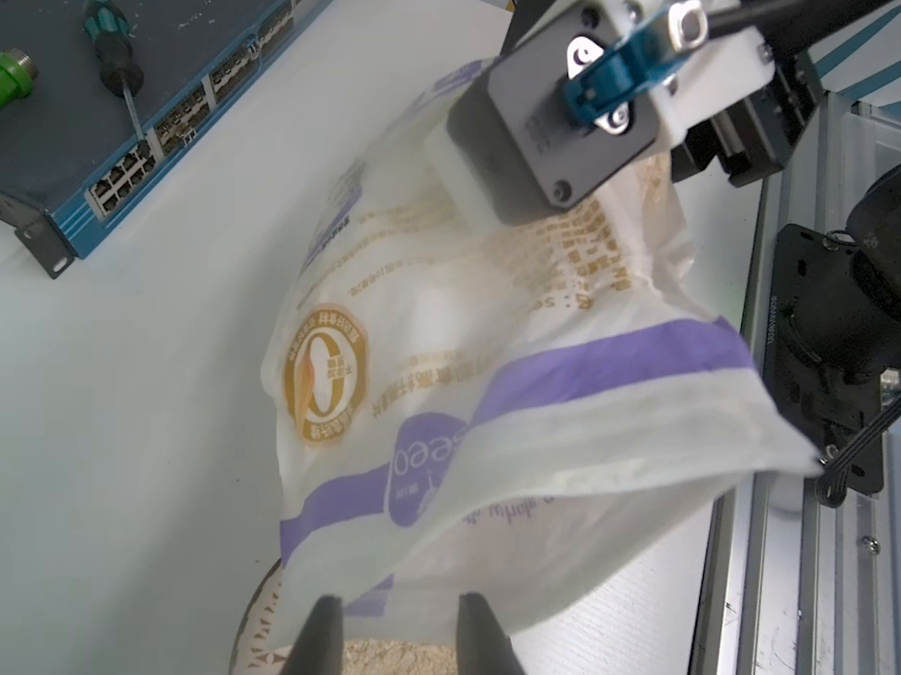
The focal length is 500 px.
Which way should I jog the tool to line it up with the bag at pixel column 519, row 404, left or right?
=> right
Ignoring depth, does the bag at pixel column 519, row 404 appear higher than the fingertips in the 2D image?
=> yes
